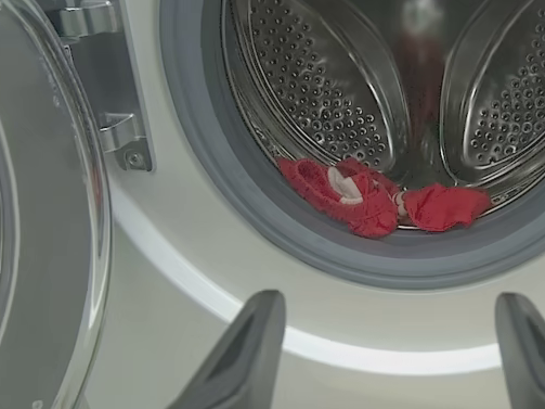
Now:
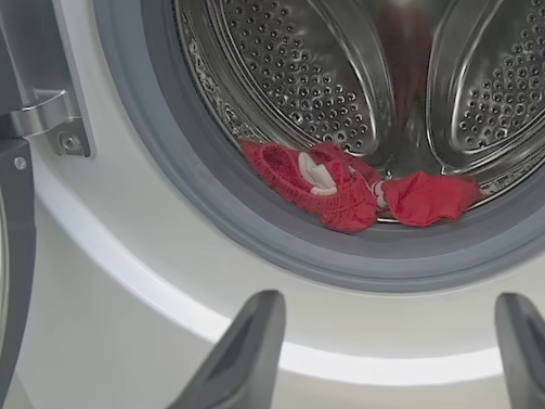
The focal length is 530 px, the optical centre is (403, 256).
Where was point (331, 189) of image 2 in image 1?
[357, 199]
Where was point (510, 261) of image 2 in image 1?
[515, 262]
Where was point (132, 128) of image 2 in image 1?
[188, 146]
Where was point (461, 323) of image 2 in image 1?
[470, 318]
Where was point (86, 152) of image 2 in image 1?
[148, 167]
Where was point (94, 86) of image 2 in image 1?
[158, 110]
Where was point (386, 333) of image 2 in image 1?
[408, 327]
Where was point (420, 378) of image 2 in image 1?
[440, 368]
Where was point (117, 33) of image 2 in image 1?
[179, 64]
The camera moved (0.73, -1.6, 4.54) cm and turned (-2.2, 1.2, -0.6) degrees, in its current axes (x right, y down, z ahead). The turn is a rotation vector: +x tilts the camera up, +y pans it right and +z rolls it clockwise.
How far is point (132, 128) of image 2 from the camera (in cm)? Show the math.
In image 1: (188, 146)
Lens distortion: small
Corrected for the turn = (188, 146) rotated by (2.2, -1.2, 0.6) degrees = (174, 121)
Shift in x = 174 - 132 = 42 px
Pixels from centre = 174 - 403 = -229 px
Depth = (focal length * move right - pixels from centre * move ahead) / shift = (530 * 0.73 - (-229) * 4.54) / 42 = (386.9 - (-1039.66)) / 42 = 1426.56 / 42 = 34.0 cm
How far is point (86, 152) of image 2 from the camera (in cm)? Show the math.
In image 1: (148, 167)
Lens distortion: too large to triangulate
Estimated depth: about 33.6 cm
